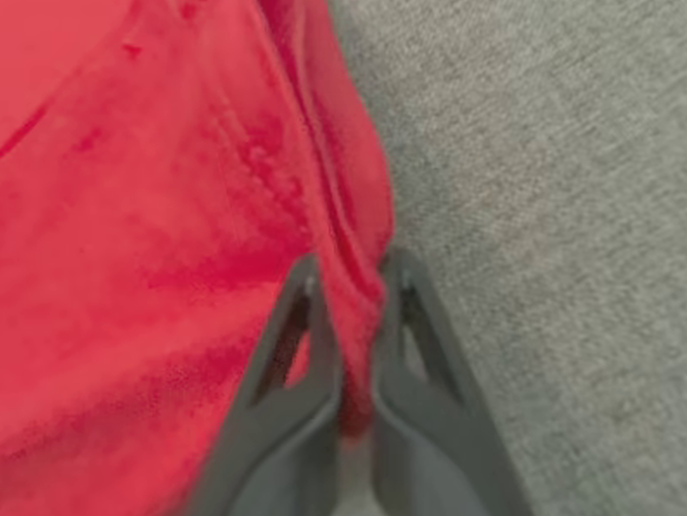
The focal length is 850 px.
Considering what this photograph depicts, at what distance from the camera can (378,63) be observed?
0.488ft

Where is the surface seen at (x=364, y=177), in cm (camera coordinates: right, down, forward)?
(0.3, -1.2, 12.6)

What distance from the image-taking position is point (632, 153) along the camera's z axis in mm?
123

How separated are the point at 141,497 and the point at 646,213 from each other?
0.266 ft

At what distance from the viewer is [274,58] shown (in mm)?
129

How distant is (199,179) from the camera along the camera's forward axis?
142mm

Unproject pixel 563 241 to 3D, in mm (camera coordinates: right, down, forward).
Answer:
(31, -2, 122)

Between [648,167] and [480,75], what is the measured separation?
0.105 ft

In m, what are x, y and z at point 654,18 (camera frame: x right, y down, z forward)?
(0.048, -0.037, 0.130)

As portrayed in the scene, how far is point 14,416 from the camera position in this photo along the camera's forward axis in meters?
0.130

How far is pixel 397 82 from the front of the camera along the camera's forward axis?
0.477 ft

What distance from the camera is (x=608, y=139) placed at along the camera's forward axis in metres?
0.125

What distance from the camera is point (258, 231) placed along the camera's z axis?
133 mm

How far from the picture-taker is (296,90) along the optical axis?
0.127 m

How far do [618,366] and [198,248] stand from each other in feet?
0.216
